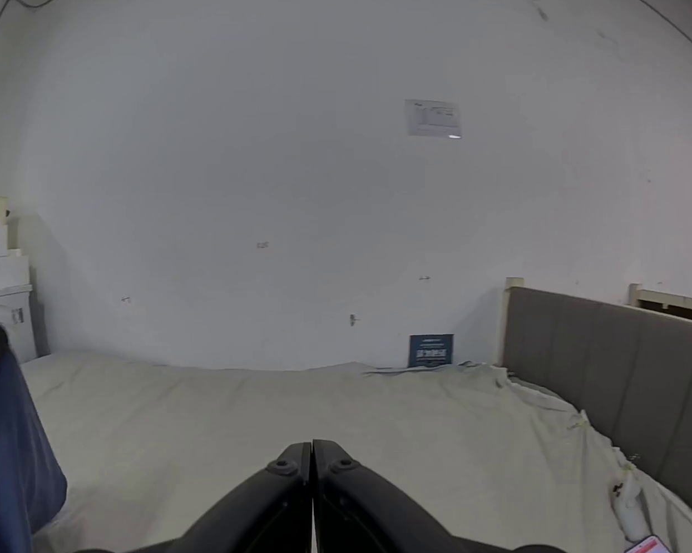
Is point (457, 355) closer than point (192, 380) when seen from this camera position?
No

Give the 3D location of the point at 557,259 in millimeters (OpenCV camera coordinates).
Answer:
(906, -90, 1175)

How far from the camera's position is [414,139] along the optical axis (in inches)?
45.29

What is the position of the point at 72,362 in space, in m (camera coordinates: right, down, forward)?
(-1.144, 0.334, 0.957)

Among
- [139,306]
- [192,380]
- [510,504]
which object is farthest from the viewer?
[139,306]

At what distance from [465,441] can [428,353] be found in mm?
607

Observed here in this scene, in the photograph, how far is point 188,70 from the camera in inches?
43.96

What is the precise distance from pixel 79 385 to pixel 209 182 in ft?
2.949

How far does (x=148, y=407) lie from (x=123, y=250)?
783mm

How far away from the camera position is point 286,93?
1134 millimetres

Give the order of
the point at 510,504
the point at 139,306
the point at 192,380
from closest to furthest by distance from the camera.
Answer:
the point at 510,504 → the point at 192,380 → the point at 139,306

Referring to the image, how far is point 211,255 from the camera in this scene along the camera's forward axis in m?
1.156

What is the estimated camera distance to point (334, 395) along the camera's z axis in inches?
33.97

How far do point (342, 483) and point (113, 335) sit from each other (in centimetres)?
152.2

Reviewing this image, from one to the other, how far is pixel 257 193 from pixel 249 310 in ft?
1.480

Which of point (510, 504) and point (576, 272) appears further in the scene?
point (576, 272)

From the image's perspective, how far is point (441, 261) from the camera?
1.173m

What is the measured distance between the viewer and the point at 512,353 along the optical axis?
0.998 meters

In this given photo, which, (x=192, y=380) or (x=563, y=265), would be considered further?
(x=563, y=265)

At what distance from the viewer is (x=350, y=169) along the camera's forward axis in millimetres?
1154

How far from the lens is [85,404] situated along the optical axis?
640 mm

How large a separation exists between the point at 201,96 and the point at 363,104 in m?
0.679

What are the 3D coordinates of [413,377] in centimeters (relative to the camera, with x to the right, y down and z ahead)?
(22.9, 33.4, 100.9)
